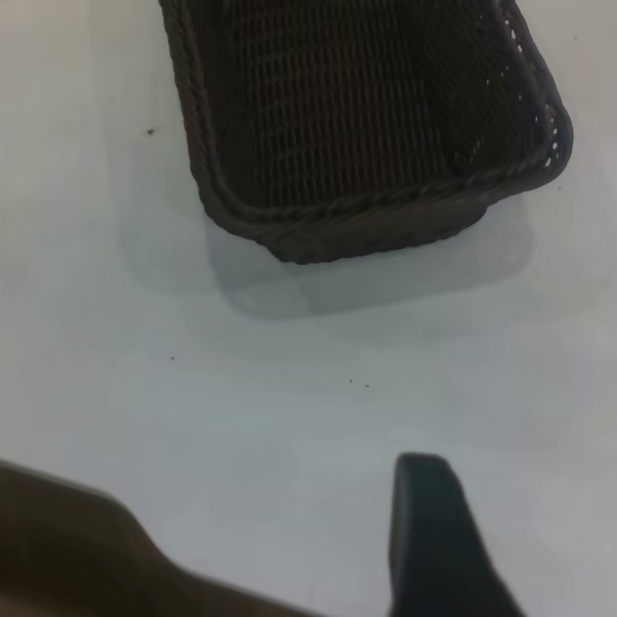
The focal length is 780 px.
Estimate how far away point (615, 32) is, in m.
0.56
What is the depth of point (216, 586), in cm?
42.2
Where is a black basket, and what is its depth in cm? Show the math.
Position in the image: (378, 225)
Endpoints: (185, 132), (572, 132)
Apparent size = 572 - 185 = 387 px
Actual size ≈ 19.8 cm
Distance from the camera = focal length * actual size / apparent size = 780 * 19.8 / 387 = 39.9 cm
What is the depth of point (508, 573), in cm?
40.2
